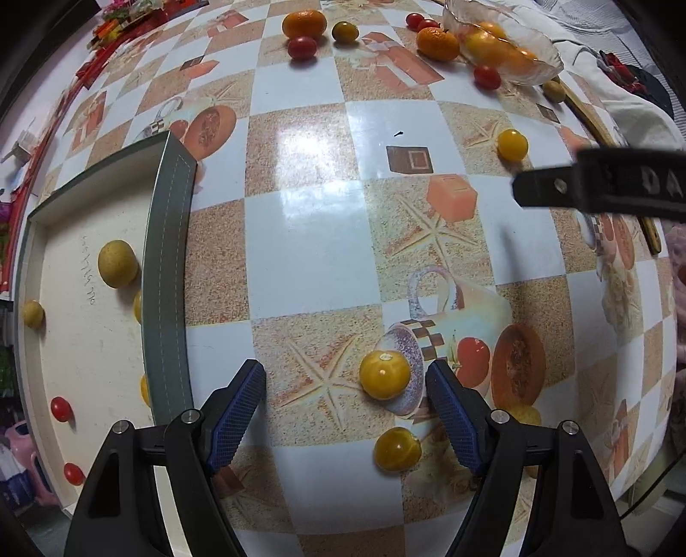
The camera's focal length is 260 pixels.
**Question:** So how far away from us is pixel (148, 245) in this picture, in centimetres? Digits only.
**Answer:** 9.3

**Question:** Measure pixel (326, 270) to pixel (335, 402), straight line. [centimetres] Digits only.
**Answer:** 6.4

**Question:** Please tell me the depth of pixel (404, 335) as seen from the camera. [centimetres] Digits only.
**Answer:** 12.2

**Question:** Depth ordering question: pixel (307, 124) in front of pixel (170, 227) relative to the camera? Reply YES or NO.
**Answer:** NO

